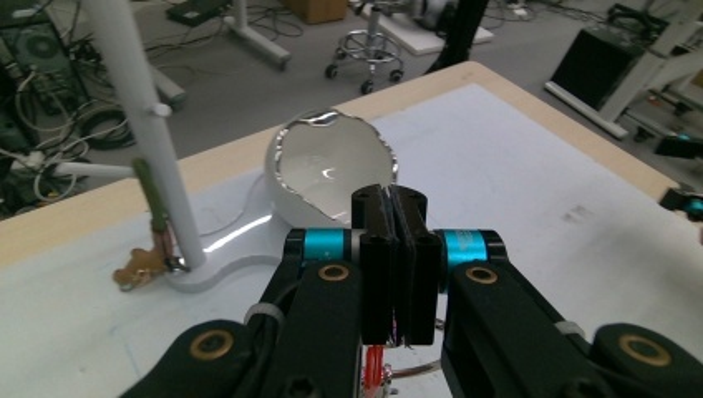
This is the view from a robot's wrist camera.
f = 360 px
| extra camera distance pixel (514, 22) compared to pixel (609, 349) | 103.5 in |
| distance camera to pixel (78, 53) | 65.1 in |
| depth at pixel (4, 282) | 12.8 in |
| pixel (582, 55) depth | 73.2 in |
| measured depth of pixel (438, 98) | 24.7 in |
